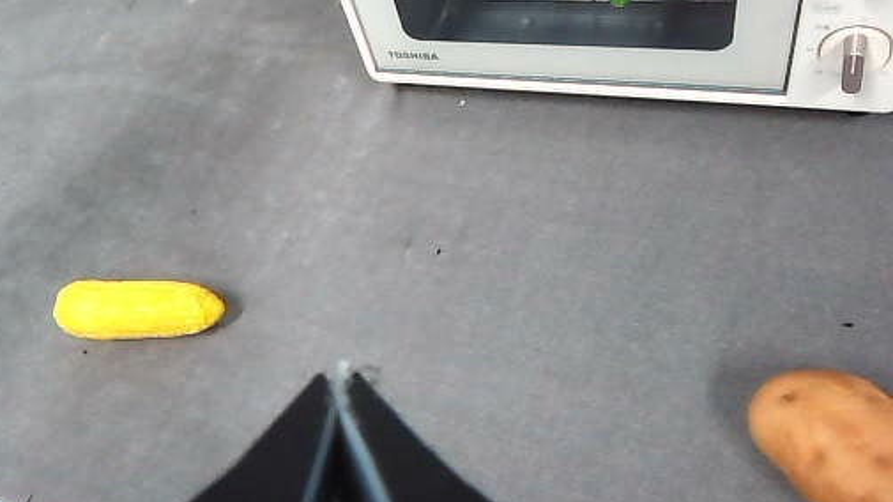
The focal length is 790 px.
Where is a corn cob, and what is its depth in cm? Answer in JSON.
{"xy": [137, 310], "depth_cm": 56.3}
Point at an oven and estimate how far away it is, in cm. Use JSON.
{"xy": [591, 64], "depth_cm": 54.8}
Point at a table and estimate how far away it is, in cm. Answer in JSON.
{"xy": [471, 257], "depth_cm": 54.8}
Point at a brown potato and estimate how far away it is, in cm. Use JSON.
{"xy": [826, 446], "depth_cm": 37.2}
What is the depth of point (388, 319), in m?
0.541
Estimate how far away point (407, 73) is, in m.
0.621
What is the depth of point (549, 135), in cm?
58.7
